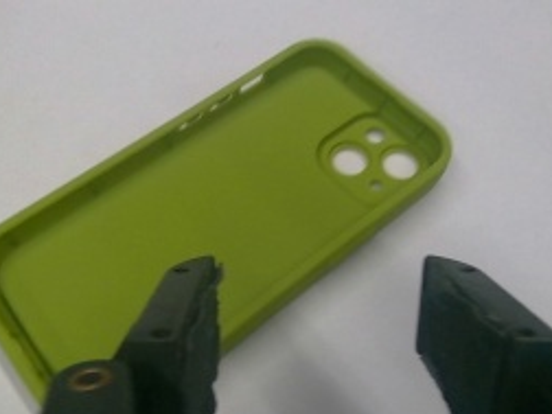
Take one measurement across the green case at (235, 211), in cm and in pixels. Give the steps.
Actual size ≈ 15.9 cm
Edges: (6, 352), (410, 105)
Apparent size = sqrt((410 - 6)^2 + (352 - 105)^2) = 474 px
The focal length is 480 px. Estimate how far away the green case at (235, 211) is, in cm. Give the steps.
Depth = focal length * actual size / apparent size = 480 * 15.9 / 474 = 16.1 cm
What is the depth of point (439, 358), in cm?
9.1
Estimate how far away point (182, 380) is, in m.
0.071
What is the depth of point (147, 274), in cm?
15.5
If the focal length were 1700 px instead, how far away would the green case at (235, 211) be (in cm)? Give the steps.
Depth = focal length * actual size / apparent size = 1700 * 15.9 / 474 = 57.0 cm
